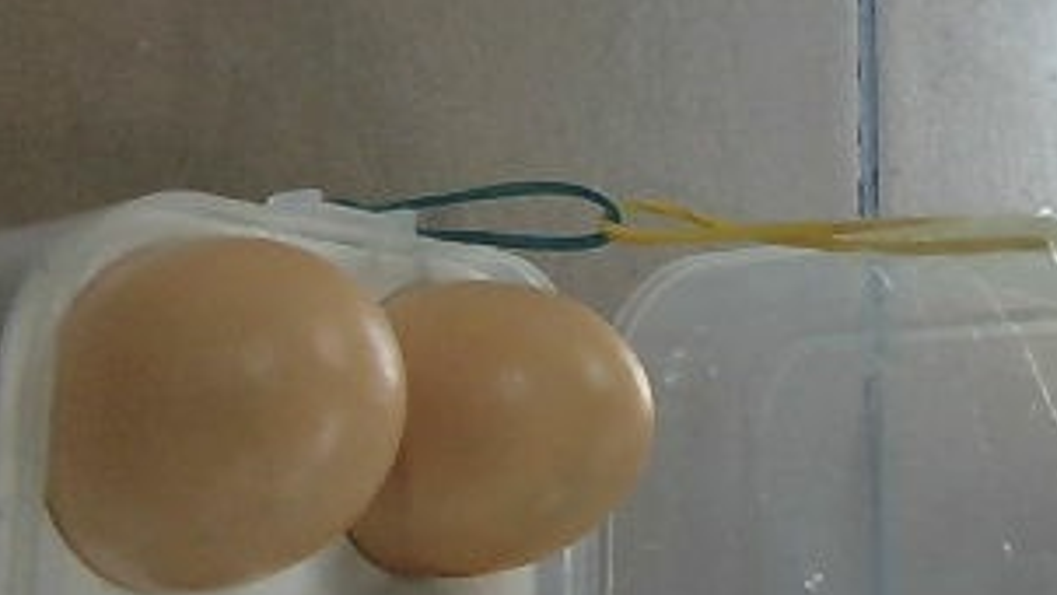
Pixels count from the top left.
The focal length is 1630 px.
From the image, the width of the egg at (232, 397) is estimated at 4 cm.
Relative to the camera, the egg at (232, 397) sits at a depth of 19 cm.
